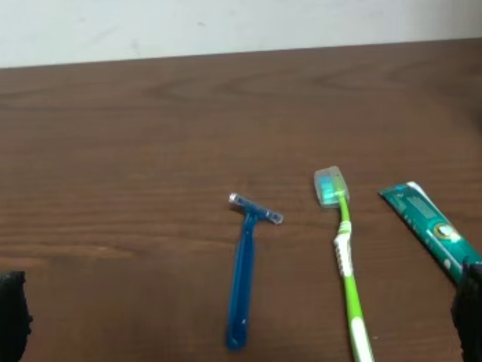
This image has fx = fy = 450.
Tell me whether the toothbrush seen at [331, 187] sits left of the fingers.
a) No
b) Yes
a
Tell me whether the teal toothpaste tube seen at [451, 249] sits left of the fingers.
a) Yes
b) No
b
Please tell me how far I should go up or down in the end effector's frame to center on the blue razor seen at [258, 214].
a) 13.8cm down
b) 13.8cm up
a
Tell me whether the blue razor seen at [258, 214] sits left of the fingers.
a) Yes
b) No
b
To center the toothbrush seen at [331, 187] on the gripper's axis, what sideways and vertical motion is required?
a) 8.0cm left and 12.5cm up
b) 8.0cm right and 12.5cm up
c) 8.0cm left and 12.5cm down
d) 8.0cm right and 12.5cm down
d
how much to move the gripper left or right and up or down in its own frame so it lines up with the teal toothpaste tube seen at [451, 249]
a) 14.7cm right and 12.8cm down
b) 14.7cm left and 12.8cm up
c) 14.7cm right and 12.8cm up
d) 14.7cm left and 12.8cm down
a
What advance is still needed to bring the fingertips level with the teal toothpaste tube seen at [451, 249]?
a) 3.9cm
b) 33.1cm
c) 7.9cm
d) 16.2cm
d
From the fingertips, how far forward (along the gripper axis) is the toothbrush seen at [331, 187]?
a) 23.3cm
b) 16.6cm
a
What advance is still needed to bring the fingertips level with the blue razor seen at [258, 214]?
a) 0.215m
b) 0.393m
a
